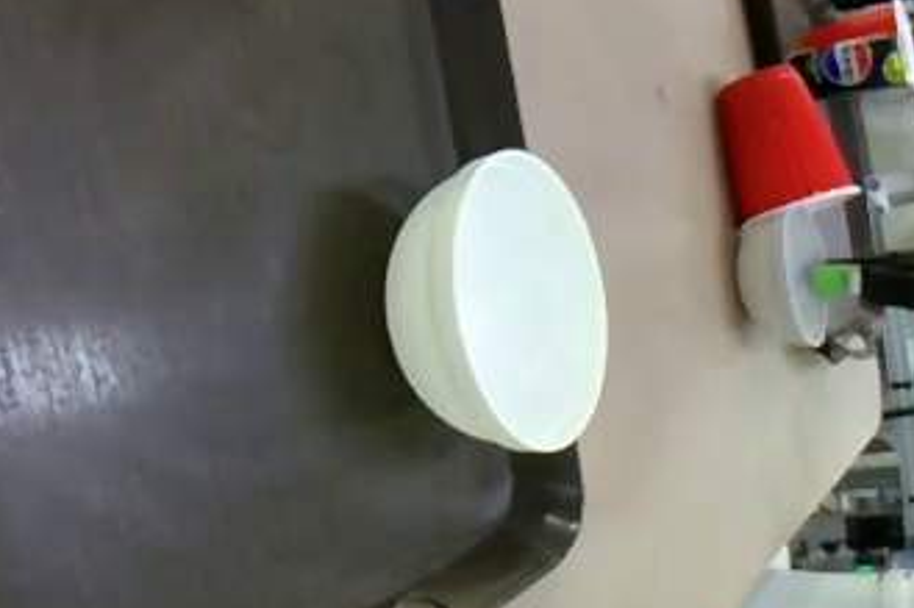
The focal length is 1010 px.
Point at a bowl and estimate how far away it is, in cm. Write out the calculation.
Location: (493, 284)
Opposite edges: (497, 154), (497, 442)
Span in the image = 442 - 154 = 288 px
Real span: about 10.2 cm
Distance from the camera = focal length * real span / span in the image = 1010 * 10.2 / 288 = 35.8 cm
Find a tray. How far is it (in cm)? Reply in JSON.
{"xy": [170, 106], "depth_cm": 28.7}
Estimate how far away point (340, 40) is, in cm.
36.2
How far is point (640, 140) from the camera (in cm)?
61.6
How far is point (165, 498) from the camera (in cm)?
27.6
